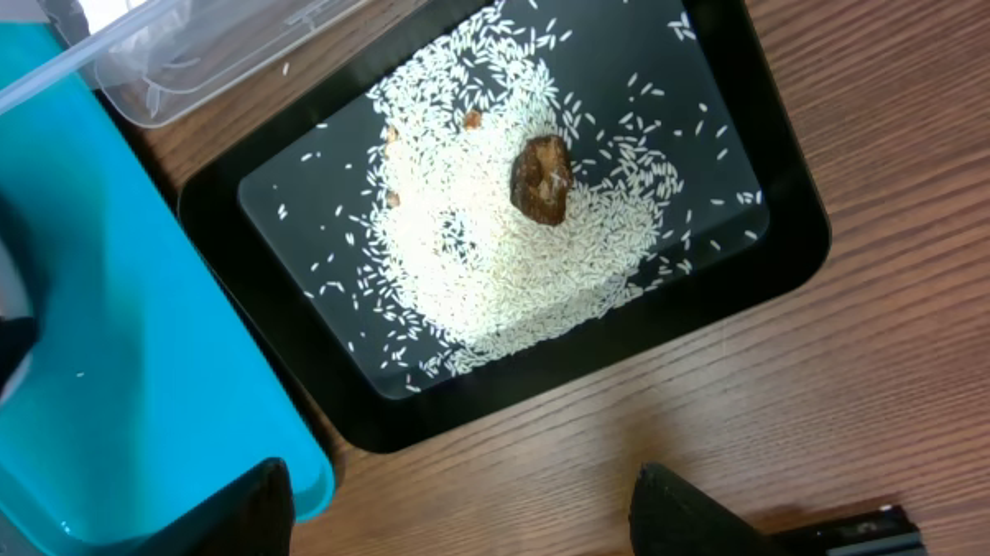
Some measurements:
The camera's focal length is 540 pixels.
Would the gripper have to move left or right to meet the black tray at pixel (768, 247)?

right

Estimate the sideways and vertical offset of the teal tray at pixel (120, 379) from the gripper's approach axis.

0.242 m to the left; 0.140 m down

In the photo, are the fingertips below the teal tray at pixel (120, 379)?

yes

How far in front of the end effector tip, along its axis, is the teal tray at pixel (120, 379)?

0.244 m

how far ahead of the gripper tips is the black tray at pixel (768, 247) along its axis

0.182 m

